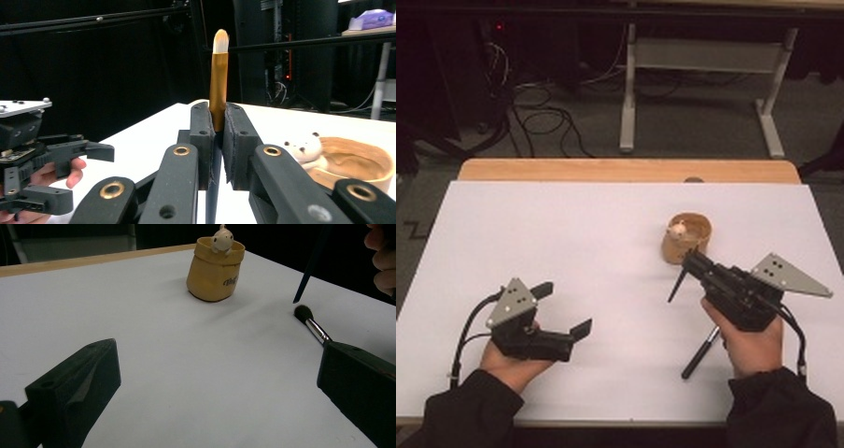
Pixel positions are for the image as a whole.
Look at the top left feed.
Given the point at x=370, y=68 and the thin brush at x=219, y=78, the farther one from the lens is the point at x=370, y=68.
The camera sees the point at x=86, y=179 at a depth of 37.9 cm.
The segment joining the thin brush at x=219, y=78 and the point at x=132, y=102 has a length of 127.0 cm.
The photo places the point at x=363, y=67 at a depth of 150.7 cm.
Measured from the camera, the point at x=68, y=211 is 18.6 cm away.
